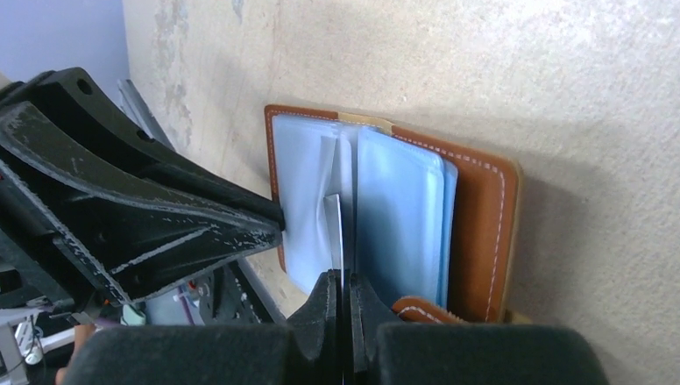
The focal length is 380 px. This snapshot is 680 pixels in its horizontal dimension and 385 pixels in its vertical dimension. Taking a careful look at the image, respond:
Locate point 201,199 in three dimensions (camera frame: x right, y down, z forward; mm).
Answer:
(-66, 3, 183)

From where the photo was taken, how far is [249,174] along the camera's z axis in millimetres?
270

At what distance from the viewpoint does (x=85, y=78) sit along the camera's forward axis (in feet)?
0.580

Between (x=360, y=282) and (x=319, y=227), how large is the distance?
63mm

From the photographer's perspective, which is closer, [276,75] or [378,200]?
[378,200]

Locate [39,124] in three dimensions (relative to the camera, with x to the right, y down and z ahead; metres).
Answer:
(-0.115, -0.026, 0.148)

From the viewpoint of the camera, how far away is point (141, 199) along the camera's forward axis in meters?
0.165

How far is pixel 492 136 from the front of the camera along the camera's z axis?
0.380ft

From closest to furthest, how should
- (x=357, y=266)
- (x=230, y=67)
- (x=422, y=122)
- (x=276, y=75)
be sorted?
(x=422, y=122) → (x=357, y=266) → (x=276, y=75) → (x=230, y=67)

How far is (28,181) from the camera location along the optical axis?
0.147 metres

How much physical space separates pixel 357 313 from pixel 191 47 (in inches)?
11.56

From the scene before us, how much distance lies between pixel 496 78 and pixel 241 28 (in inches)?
7.00

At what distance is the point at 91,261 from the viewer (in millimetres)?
171

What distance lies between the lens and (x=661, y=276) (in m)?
0.087

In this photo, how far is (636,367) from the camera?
0.313 ft

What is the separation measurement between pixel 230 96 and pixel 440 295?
20.9 centimetres

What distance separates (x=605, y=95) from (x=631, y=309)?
5.5 centimetres

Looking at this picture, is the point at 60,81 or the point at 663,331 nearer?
the point at 663,331

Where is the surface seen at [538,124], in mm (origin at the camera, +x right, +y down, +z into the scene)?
(55, -19, 104)

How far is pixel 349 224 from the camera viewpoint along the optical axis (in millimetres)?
157

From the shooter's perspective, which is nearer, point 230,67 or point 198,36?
point 230,67

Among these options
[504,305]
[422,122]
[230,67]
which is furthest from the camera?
[230,67]

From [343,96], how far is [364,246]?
6.7 cm
